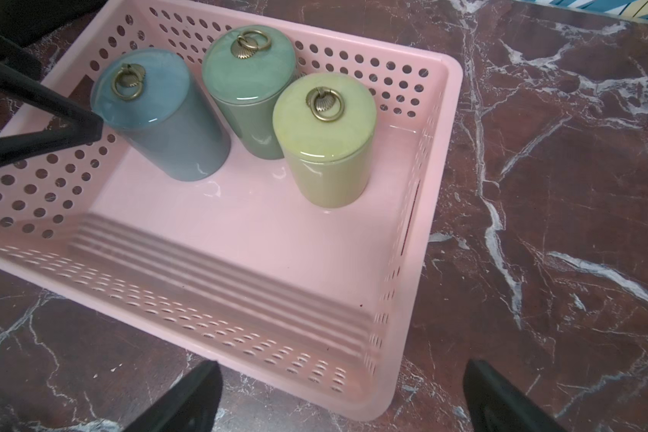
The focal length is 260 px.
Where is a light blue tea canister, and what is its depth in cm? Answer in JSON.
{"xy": [149, 101], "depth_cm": 19.9}
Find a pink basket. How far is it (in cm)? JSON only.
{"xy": [277, 284], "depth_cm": 24.3}
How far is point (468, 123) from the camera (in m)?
0.292
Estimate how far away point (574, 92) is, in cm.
30.1
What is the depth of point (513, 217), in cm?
25.7
